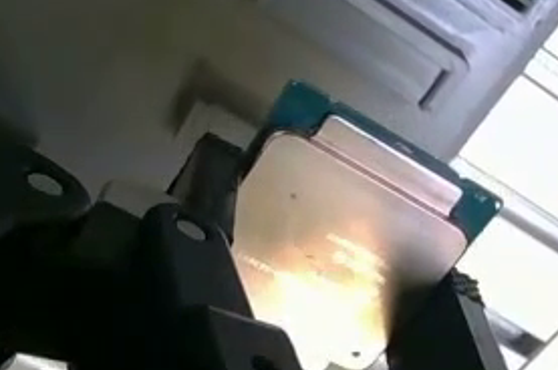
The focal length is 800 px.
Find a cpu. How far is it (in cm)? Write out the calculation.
Location: (343, 238)
Edges: (237, 181), (406, 287)
Size in the image = sqrt((406 - 237)**2 + (287 - 181)**2) = 199 px
Real size ~ 3.7 cm
Distance from the camera = focal length * real size / size in the image = 800 * 3.7 / 199 = 14.9 cm
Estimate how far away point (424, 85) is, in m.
0.219
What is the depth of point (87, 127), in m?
0.232
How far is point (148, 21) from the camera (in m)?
0.217
